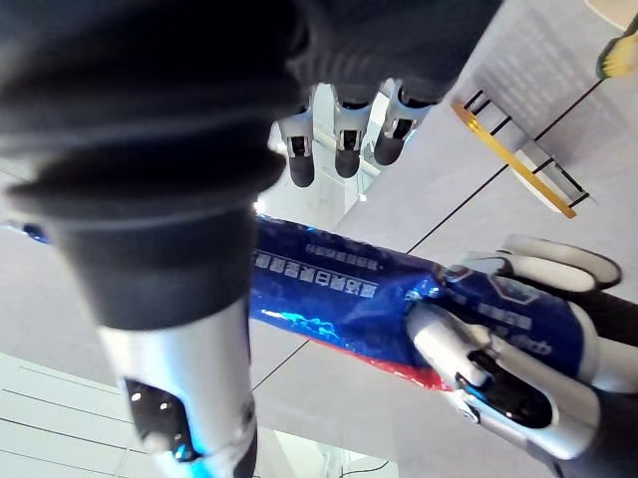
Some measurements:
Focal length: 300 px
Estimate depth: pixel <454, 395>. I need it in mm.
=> 109 millimeters
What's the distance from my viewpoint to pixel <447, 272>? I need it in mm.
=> 122 millimeters
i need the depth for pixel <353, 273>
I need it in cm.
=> 13 centimeters
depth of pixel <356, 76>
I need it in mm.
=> 70 millimeters
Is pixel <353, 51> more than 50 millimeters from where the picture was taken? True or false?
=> true
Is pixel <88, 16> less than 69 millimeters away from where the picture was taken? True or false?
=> true
